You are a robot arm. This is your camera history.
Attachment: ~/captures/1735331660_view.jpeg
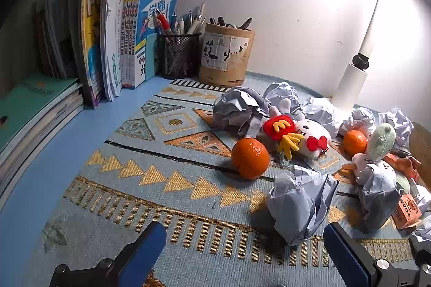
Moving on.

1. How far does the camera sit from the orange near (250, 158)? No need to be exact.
approximately 7 in
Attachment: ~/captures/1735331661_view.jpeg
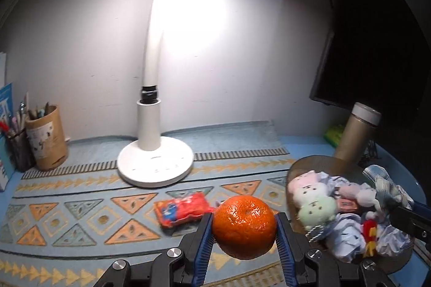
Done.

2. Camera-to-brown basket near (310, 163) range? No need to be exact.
approximately 14 in
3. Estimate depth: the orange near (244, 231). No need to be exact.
approximately 4 in
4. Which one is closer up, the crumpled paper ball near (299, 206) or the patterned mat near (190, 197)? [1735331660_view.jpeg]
the crumpled paper ball
